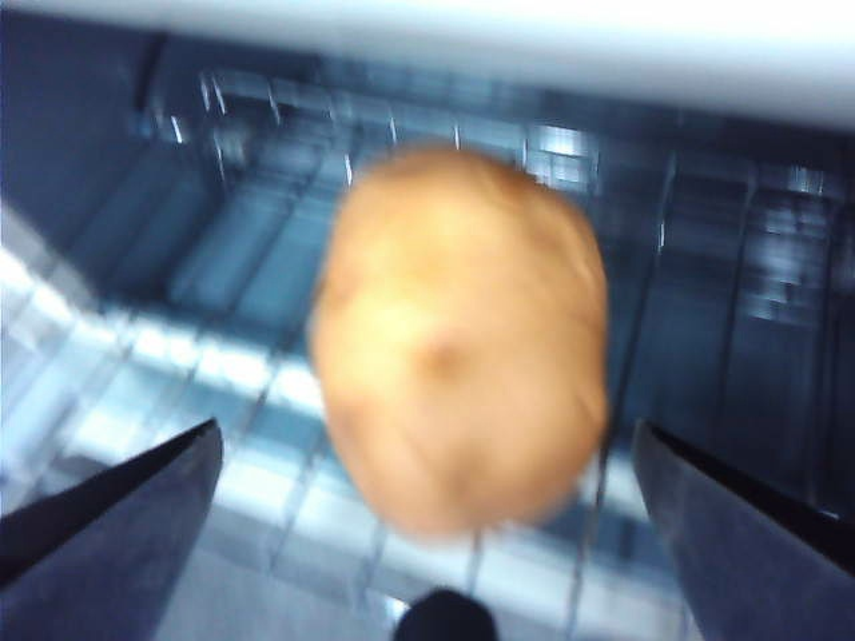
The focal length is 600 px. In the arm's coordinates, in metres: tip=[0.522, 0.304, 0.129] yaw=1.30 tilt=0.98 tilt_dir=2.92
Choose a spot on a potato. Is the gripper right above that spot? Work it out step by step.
Potato: pixel (458, 330)
Going straight down, the gripper lands at: (437, 434)
Gap right in the picture ≈ 0.006 m
Gap up in the picture ≈ 0.006 m
Picture right, in the arm's axes = (cos(yaw), sin(yaw)) = (cos(1.30), sin(1.30)) = (0.267, 0.964)
Picture up, in the arm's axes = (-sin(yaw), cos(yaw)) = (-0.964, 0.267)
Move = gap right × picture right + gap up × picture up = 0.006 × (0.267, 0.964) + 0.006 × (-0.964, 0.267) = (-0.004, 0.007) m
New position = tip + move = (0.522, 0.304) + (-0.004, 0.007) = (0.518, 0.311) m
Distance to move = √((-0.004)² + 0.007²) = 0.008 m
Lined up (within 0.02 m)? 0.008 < 0.02, so yes
